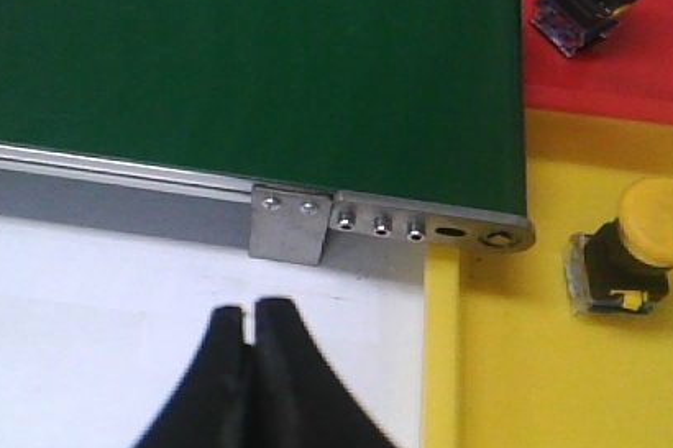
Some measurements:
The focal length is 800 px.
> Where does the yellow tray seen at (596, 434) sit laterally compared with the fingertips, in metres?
From here, 0.144 metres to the right.
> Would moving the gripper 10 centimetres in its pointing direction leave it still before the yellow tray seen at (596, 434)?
yes
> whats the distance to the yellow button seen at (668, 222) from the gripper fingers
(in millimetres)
roughly 250 millimetres
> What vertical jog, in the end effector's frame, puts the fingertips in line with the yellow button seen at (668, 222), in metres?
The gripper should go 0.065 metres down.
